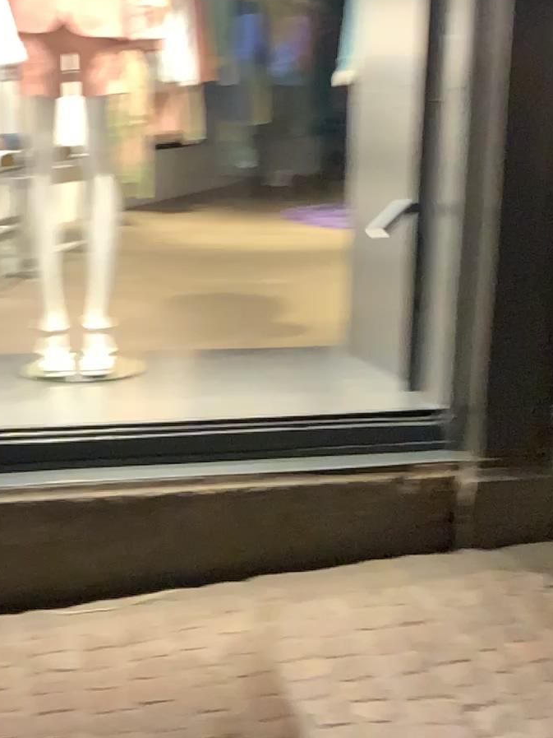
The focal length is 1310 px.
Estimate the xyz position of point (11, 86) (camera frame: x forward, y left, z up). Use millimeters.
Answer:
(3725, 754, 802)

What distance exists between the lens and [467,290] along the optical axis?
11.7 feet

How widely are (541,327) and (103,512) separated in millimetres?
1292

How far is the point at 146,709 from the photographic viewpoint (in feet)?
9.01

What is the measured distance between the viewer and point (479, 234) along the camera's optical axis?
3544 millimetres

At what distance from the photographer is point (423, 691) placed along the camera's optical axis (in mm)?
2779

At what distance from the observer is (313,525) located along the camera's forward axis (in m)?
3.45

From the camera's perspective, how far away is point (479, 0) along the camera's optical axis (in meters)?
3.51

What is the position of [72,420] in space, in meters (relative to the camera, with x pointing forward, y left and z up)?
(3.44, 0.53, -0.13)

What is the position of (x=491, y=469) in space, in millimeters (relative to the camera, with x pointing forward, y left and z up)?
(3594, -594, -276)

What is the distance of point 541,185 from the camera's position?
3490 millimetres

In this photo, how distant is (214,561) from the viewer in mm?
3402

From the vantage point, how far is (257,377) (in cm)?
422
